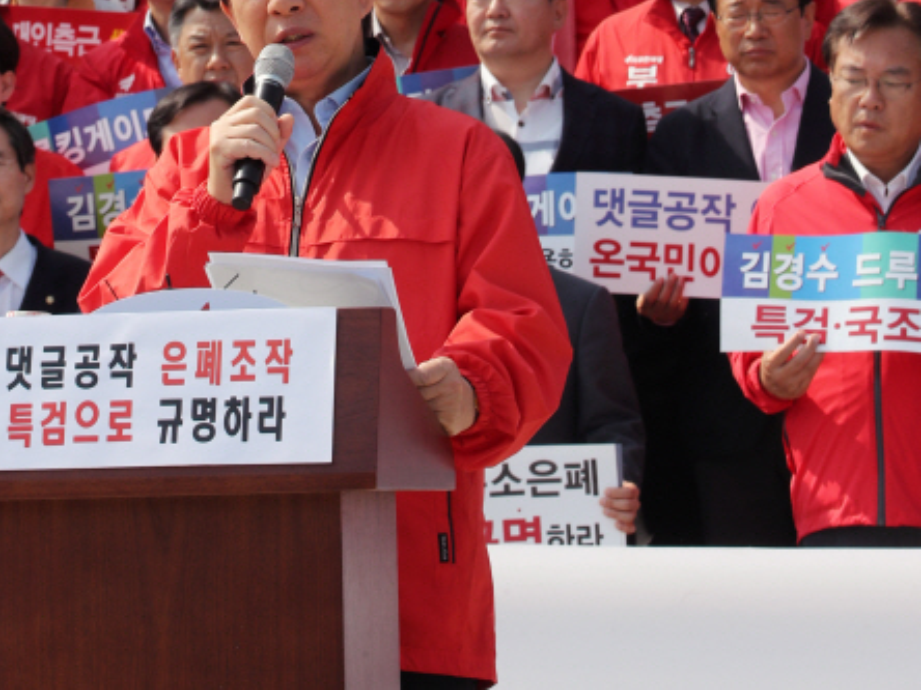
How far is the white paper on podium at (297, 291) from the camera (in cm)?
513.4
